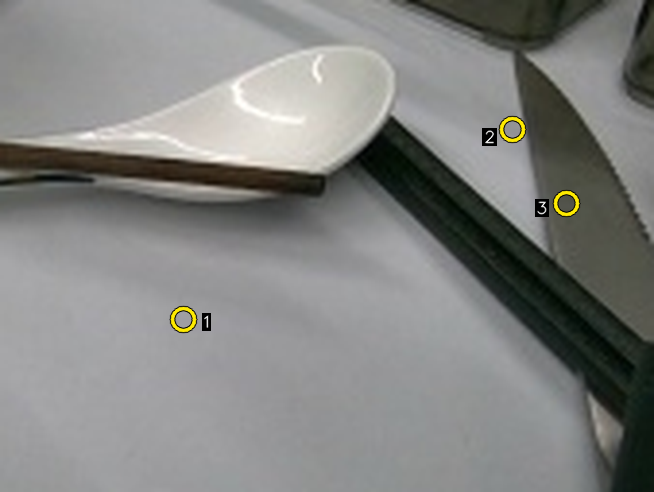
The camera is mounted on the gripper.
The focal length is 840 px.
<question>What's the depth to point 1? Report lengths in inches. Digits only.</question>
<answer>6.7</answer>
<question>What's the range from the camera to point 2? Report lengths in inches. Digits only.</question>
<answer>8.4</answer>
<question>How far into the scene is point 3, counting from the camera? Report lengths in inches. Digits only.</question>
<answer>7.6</answer>
